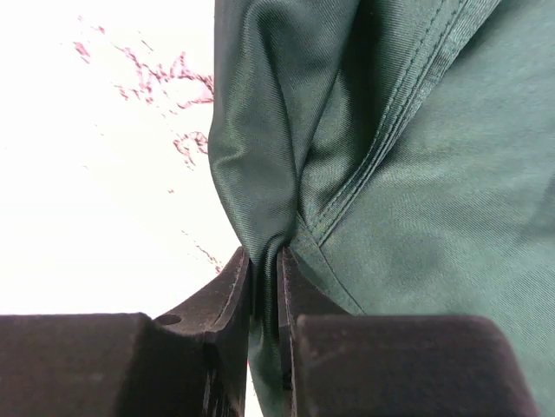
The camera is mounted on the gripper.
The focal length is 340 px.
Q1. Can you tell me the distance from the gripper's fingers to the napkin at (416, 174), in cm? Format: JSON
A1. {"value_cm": 7.1}

